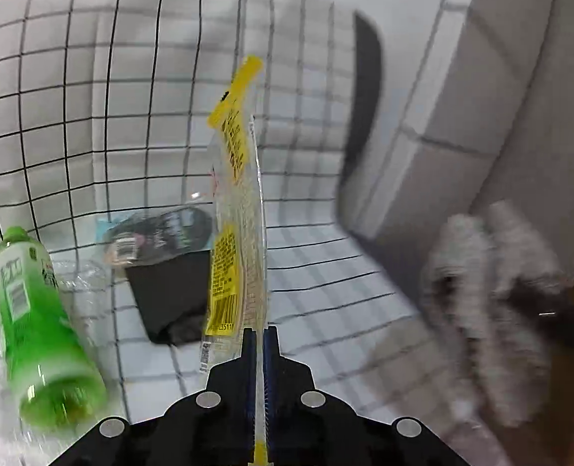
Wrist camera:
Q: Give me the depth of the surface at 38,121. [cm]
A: About 21 centimetres.
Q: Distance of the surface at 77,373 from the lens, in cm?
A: About 14 centimetres.
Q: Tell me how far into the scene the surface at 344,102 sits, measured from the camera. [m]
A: About 0.42 metres.
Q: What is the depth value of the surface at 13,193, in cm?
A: About 22 centimetres.
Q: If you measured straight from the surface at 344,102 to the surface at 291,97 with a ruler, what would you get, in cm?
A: About 9 centimetres.
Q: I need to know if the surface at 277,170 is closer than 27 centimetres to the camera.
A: No.
